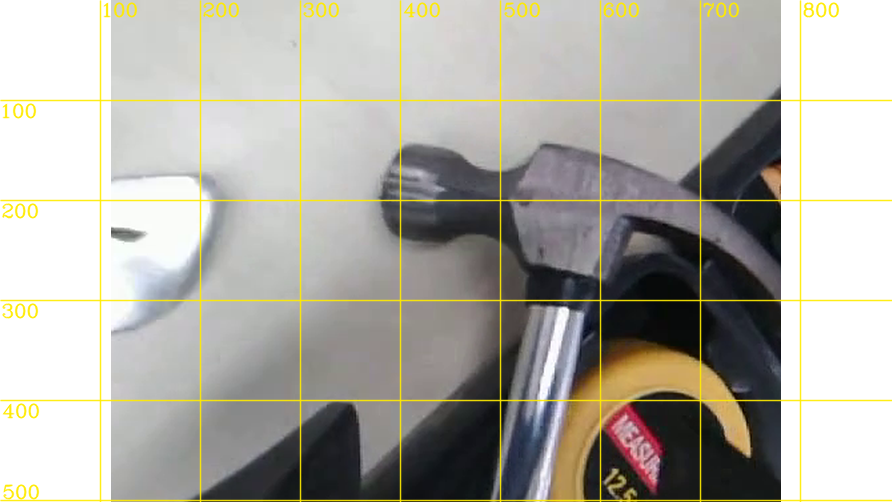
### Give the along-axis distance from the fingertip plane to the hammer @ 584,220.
25 millimeters

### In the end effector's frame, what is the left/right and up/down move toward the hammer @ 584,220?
Right: 16 millimeters, up: 42 millimeters

